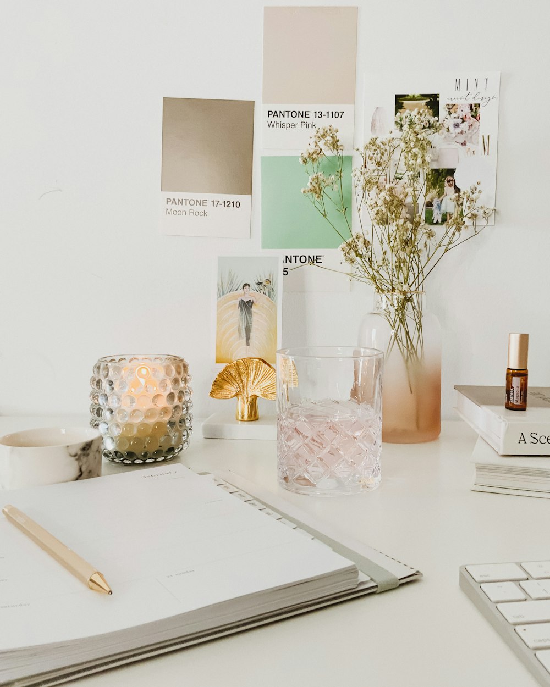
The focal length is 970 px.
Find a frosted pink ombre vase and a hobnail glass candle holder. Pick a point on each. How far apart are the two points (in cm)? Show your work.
Frosted pink ombre vase: pixel (406, 365), depth: about 91.8 cm
Hobnail glass candle holder: pixel (142, 406), depth: about 85.7 cm
Offset in the image plane: about 24.5 cm
Depth offset = 91.8 - 85.7 = 6.1 cm
Distance = sqrt(offset in the image plane^2 + depth offset^2) = sqrt(24.5^2 + 6.1^2) = 25.2 cm
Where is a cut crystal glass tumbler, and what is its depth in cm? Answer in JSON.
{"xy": [329, 419], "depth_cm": 78.3}
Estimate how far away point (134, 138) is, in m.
1.03
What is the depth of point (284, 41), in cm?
101.2
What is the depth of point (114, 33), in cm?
102.1
